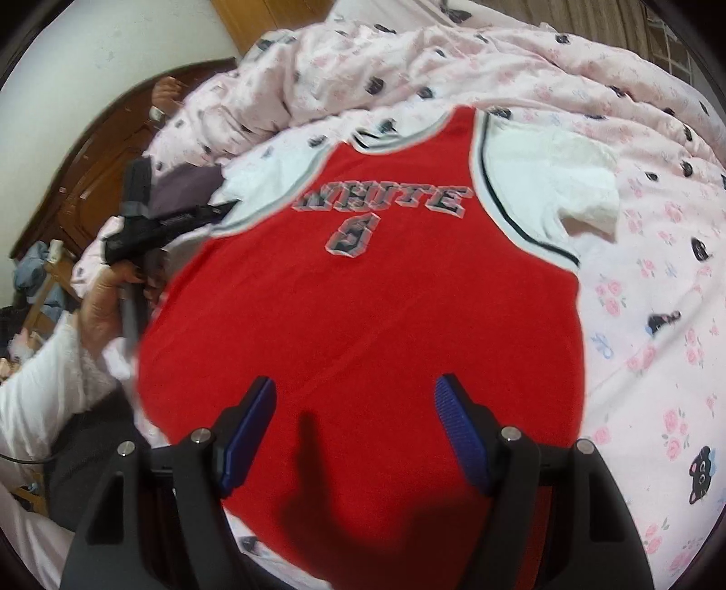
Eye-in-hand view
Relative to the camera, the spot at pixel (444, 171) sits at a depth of 23 cm.
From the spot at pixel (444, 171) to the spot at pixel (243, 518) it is 31 cm.
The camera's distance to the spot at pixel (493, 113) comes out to 24 cm.
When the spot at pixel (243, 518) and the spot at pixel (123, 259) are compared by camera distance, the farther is the spot at pixel (123, 259).
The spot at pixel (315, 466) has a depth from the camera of 13 cm.
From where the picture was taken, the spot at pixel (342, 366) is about 15 cm away.
